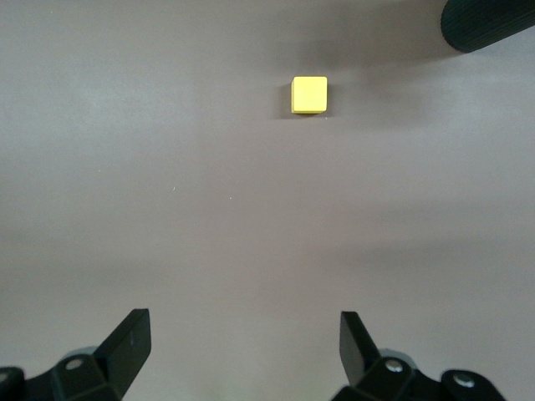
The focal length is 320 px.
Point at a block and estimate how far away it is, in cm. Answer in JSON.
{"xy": [309, 94], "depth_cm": 47.9}
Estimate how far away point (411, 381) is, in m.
0.099
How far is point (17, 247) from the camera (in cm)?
57.3
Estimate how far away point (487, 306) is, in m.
0.595
